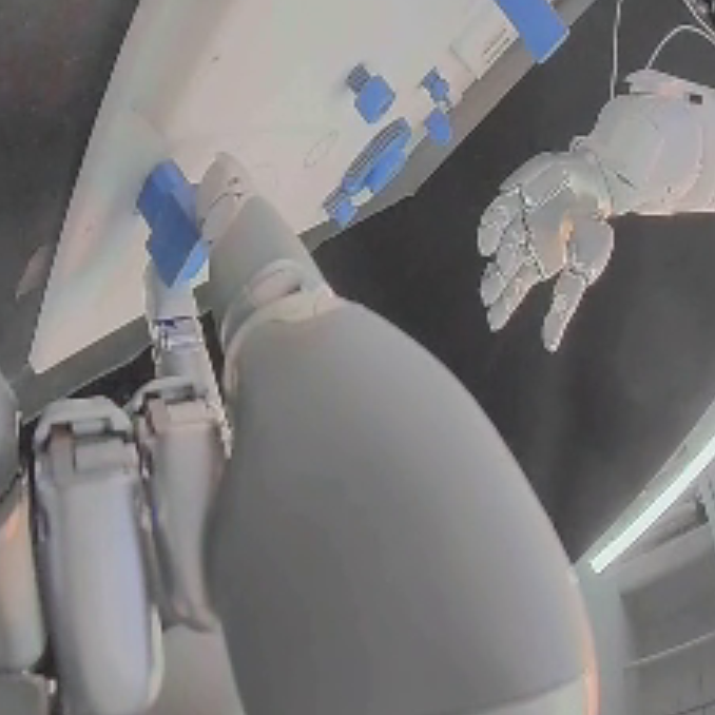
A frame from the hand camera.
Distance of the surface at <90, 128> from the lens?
About 0.086 m from the camera.
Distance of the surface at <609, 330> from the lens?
About 1.115 m from the camera.
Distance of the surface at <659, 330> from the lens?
About 1.097 m from the camera.
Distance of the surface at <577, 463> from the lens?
About 1.212 m from the camera.
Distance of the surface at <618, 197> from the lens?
About 0.337 m from the camera.
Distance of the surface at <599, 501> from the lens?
About 1.232 m from the camera.
